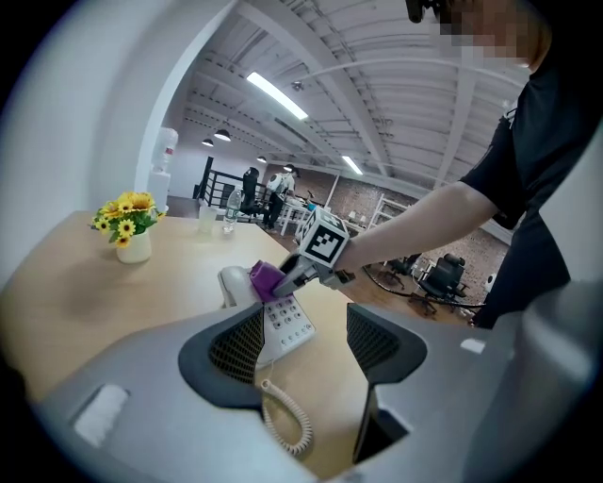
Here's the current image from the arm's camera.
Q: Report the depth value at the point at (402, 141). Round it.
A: About 2.34 m.
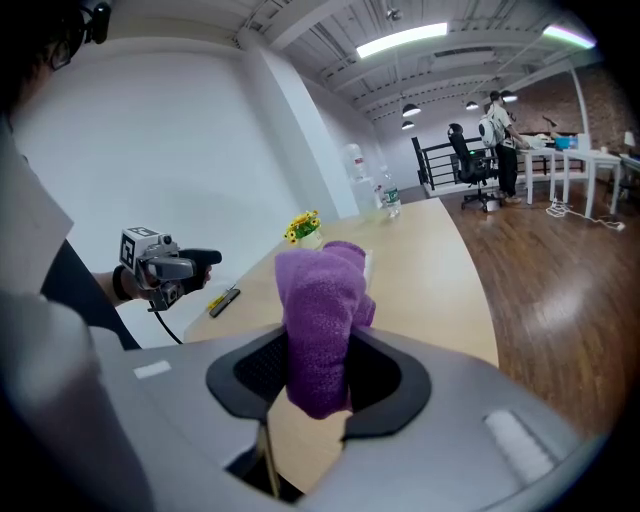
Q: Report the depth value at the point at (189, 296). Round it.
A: About 0.61 m.
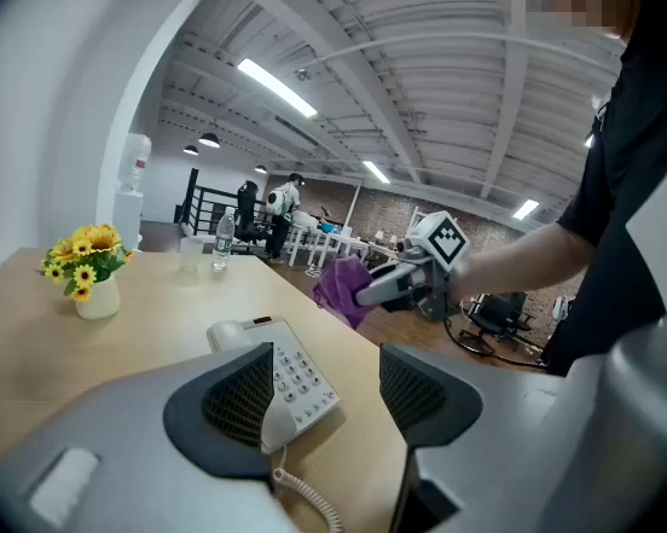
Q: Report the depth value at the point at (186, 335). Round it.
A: About 0.30 m.
